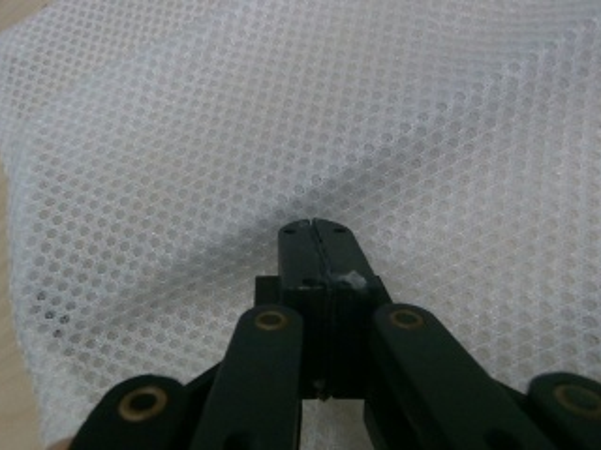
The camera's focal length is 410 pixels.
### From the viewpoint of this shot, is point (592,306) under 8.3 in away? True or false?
True.

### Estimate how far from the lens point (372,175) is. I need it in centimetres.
14.4 cm.

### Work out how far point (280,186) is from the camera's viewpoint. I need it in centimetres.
14.7 cm.

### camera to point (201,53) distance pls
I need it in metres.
0.168 m.

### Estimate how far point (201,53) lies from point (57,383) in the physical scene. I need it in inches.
5.4 in.

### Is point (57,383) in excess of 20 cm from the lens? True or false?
False.

